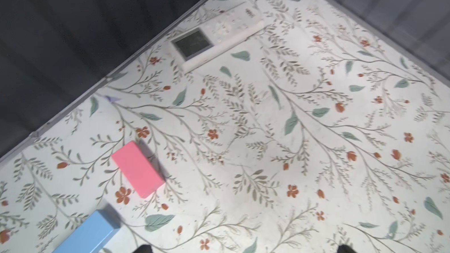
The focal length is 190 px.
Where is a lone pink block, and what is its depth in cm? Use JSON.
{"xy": [137, 168], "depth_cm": 22.2}
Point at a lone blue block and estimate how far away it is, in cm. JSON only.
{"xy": [83, 245], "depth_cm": 19.3}
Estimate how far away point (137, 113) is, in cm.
25.6
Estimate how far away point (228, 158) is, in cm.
25.4
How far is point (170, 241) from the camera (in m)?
0.217
